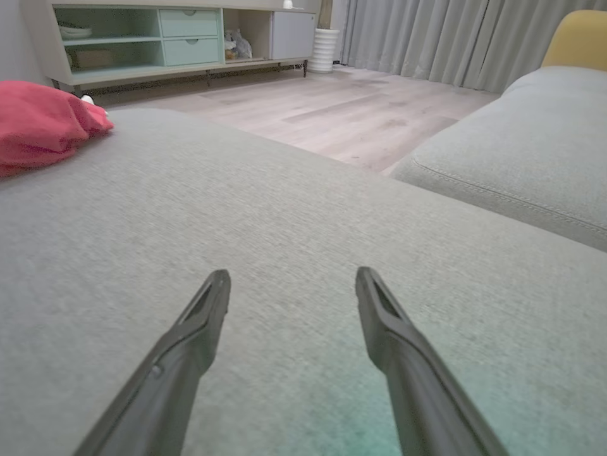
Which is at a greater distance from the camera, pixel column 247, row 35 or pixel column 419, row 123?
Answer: pixel column 247, row 35
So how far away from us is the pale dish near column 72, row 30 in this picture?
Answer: 1.59 metres
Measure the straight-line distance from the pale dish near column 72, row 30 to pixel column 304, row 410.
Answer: 2.20 metres
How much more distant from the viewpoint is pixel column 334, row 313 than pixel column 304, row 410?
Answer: 0.04 metres
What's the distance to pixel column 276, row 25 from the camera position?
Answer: 2.41 metres
